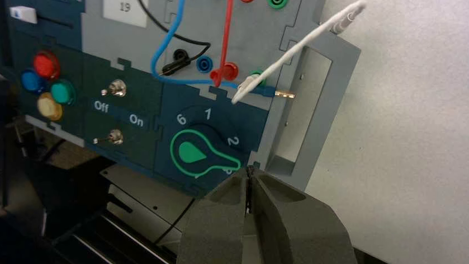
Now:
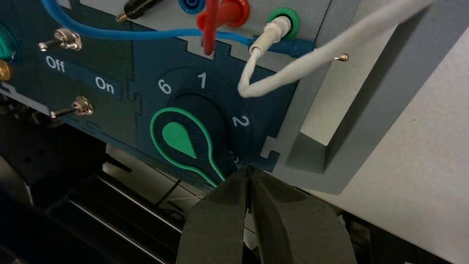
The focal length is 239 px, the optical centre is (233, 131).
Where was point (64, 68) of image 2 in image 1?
[107, 109]
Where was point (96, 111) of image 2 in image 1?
[125, 141]
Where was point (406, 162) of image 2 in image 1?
[361, 182]
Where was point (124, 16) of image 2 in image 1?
[162, 73]
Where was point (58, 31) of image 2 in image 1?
[112, 83]
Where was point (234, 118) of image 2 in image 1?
[229, 139]
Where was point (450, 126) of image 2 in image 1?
[385, 151]
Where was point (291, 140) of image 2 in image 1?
[267, 153]
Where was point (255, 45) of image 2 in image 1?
[240, 85]
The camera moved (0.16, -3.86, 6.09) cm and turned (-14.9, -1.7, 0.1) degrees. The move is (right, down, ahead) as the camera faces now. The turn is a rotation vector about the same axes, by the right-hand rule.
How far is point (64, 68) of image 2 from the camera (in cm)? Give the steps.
Match in image 1: (107, 109)
Lens distortion: small
With the camera's turn undone = (107, 109) rotated by (14.9, 1.7, -0.1) degrees = (109, 44)
Parallax in x = 109 − 64 = 45 px
Pixels from centre = 109 − 233 = -124 px
Depth = (focal length × move right − pixels from centre × move ahead) / parallax = (239 × 0.16 − (-124) × 6.09) / 45 = (38.24 − (-755.16)) / 45 = 793.4 / 45 = 17.6 cm
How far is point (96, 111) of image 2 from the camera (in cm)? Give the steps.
Match in image 1: (125, 141)
Lens distortion: small
With the camera's turn undone = (125, 141) rotated by (14.9, 1.7, -0.1) degrees = (131, 78)
Parallax in x = 131 − 96 = 35 px
Pixels from centre = 131 − 233 = -102 px
Depth = (focal length × move right − pixels from centre × move ahead) / parallax = (239 × 0.16 − (-102) × 6.09) / 35 = (38.24 − (-621.18)) / 35 = 659.42 / 35 = 18.8 cm
